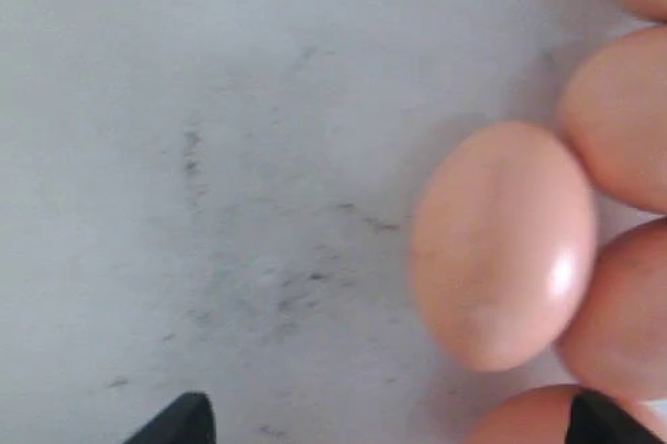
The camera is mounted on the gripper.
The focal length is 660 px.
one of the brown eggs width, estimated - 4 centimeters
